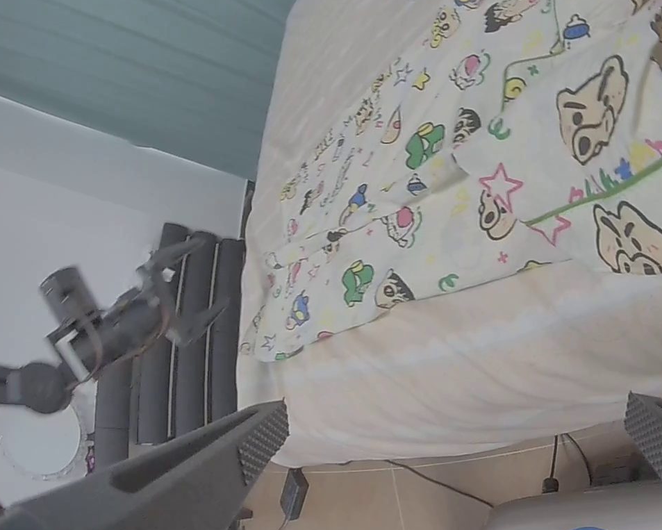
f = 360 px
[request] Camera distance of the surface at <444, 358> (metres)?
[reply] approximately 0.254 metres
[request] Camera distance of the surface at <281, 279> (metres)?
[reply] approximately 0.518 metres
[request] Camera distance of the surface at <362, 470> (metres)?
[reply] approximately 1.013 metres
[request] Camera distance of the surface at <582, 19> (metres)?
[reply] approximately 0.163 metres
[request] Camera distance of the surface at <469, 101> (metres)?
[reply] approximately 0.261 metres
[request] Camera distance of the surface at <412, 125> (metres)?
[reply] approximately 0.343 metres
